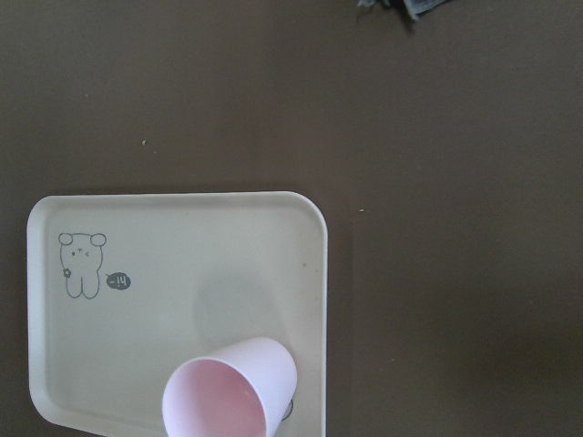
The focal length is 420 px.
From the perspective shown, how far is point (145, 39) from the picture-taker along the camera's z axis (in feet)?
1.253

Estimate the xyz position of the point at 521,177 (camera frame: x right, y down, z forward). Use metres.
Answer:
(0.152, -0.026, 0.280)

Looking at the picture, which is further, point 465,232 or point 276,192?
point 276,192

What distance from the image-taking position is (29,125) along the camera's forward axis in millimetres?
433

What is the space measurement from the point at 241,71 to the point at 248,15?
0.046 meters

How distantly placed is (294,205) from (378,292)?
0.092 metres

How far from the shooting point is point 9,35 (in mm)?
442

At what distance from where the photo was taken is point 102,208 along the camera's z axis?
40.0 centimetres

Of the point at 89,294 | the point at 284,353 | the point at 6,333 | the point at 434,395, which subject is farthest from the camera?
the point at 6,333

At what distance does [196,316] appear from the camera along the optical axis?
14.44 inches

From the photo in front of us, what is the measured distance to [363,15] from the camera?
0.314 m

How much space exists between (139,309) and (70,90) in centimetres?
22.5

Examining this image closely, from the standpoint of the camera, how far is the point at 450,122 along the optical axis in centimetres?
29.5

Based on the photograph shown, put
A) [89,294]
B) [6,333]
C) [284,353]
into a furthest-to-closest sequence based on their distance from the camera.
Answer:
[6,333] > [89,294] > [284,353]

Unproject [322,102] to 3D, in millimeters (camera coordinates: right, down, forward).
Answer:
(23, -89, 326)

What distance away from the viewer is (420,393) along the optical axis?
304 millimetres

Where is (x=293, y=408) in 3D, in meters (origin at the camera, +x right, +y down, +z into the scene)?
(0.001, 0.153, 0.337)

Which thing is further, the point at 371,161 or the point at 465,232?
the point at 371,161

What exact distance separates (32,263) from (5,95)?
183 mm

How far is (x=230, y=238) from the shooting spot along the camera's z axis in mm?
353

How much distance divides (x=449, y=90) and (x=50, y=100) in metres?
0.377

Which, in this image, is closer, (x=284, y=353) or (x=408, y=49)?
(x=408, y=49)

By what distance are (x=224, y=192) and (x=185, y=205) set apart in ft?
0.128
